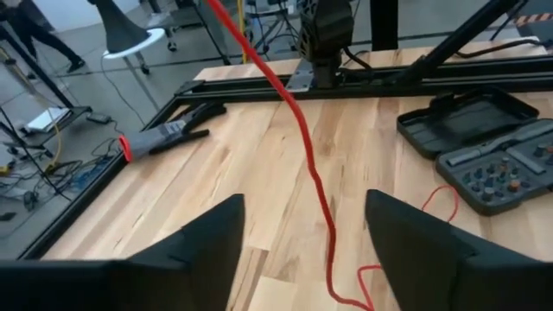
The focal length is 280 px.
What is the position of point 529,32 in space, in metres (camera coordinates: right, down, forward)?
(1.650, -0.830, 1.828)

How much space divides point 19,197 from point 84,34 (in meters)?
3.555

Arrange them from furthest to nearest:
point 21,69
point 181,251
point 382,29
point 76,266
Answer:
point 21,69 → point 382,29 → point 181,251 → point 76,266

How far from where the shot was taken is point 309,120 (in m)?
0.510

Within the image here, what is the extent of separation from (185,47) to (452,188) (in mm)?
3800

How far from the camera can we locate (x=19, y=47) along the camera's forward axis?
7.491 ft

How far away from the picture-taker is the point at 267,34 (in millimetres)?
2663

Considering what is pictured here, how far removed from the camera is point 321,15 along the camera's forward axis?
42.9 centimetres

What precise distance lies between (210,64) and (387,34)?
246.3 cm

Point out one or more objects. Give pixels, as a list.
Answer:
- red cord [306, 139]

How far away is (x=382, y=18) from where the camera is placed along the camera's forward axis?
2.700ft

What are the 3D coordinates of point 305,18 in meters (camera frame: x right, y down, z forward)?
(0.042, -0.222, 0.443)

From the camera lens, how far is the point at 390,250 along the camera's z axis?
0.087 meters

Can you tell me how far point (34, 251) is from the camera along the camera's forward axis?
0.431 m

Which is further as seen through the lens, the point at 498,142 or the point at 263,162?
the point at 263,162

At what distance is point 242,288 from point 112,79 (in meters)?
3.859

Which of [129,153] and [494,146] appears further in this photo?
[129,153]

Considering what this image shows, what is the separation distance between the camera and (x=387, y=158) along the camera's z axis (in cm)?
39.8
